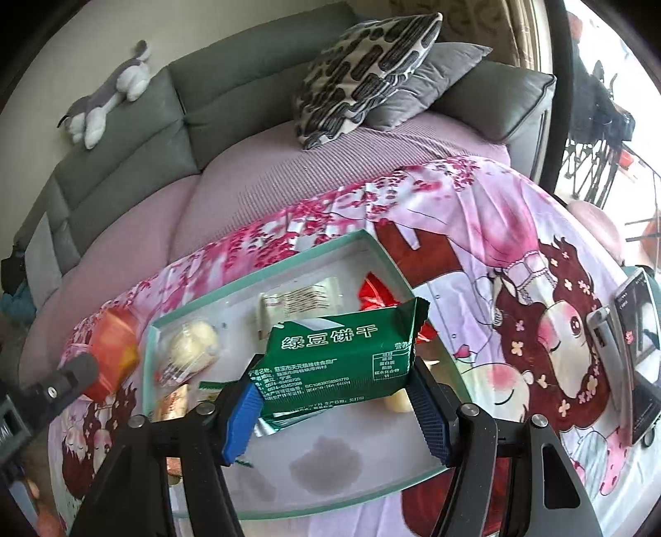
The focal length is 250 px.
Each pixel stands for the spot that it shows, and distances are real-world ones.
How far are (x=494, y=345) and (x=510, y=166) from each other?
1.606ft

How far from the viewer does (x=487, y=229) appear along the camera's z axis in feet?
0.83

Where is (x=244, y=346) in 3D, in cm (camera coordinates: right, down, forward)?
(-9.0, 5.5, 23.9)

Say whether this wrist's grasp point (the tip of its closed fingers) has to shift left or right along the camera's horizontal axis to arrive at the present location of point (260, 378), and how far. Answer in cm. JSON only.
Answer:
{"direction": "left", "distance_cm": 3.0}

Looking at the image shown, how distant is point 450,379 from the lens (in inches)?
6.49

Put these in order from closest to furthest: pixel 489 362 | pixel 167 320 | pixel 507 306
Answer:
pixel 489 362
pixel 507 306
pixel 167 320

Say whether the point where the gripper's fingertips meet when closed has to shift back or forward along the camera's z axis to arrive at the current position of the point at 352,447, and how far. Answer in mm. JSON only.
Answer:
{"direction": "forward", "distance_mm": 36}

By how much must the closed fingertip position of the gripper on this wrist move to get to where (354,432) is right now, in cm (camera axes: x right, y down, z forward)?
(1.3, 7.0, 4.2)

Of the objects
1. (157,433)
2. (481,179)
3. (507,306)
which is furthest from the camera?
(481,179)

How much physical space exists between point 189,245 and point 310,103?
0.38 meters

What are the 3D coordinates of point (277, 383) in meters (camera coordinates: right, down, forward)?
(-0.022, 0.035, 0.092)

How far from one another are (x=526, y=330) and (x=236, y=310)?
11.59 inches

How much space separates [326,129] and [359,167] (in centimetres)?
13.6

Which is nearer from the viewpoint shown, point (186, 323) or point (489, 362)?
point (489, 362)

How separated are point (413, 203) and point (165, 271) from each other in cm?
41.0

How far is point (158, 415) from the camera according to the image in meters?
0.17

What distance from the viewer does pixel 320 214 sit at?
1.095 feet

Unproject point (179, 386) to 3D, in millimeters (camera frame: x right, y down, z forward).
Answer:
(-154, 93, 204)

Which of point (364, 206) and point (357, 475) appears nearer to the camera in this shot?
point (357, 475)

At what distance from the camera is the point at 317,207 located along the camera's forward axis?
13.60 inches

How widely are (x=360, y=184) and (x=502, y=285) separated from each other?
9.91 inches

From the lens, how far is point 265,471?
164mm

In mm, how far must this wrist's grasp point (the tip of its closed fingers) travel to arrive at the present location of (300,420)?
82

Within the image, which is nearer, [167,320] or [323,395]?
[323,395]

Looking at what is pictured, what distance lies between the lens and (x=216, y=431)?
66mm

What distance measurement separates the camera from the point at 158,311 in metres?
0.30

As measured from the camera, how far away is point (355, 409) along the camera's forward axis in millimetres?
182
